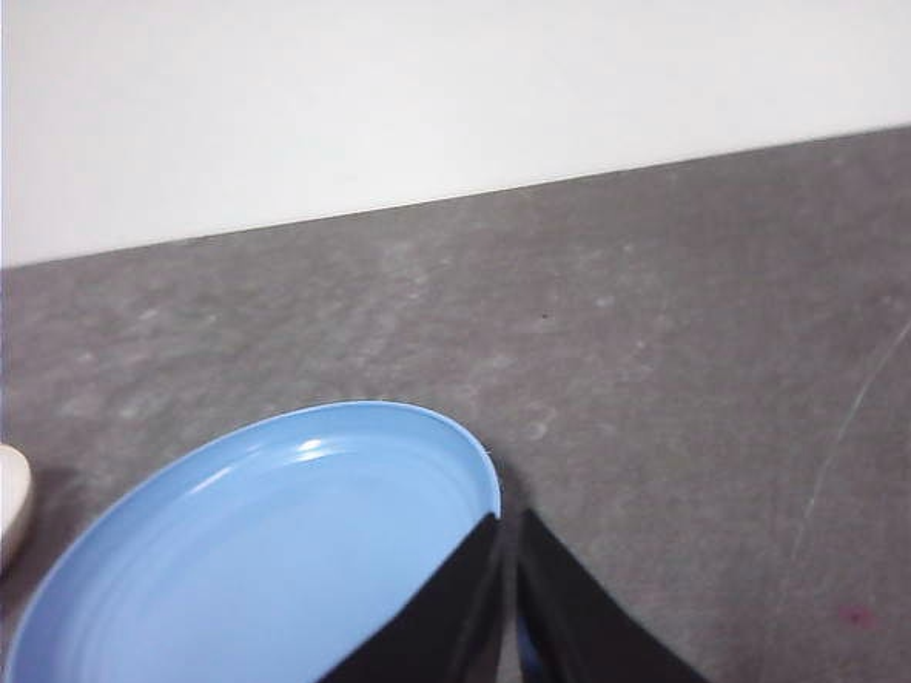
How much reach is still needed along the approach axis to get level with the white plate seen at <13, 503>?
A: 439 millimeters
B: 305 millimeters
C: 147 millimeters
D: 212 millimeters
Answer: D
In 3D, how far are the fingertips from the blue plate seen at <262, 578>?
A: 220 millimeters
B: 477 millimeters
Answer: A
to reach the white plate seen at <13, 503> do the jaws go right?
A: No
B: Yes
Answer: A
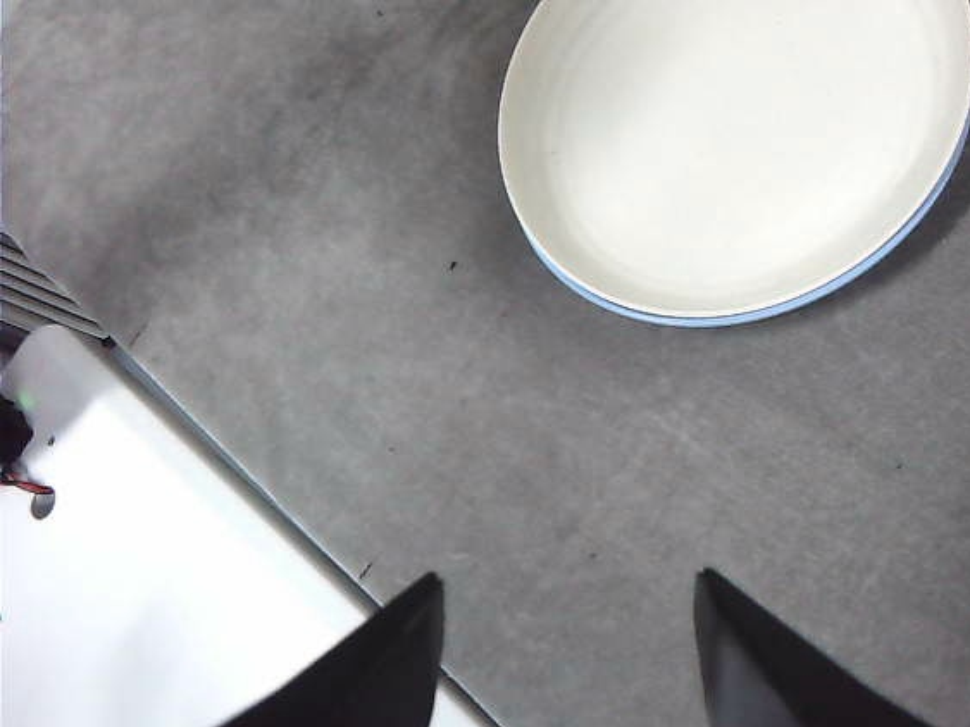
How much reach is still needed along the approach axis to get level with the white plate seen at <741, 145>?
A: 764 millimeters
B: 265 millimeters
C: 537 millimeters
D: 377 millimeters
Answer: B
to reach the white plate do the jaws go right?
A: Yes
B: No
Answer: A
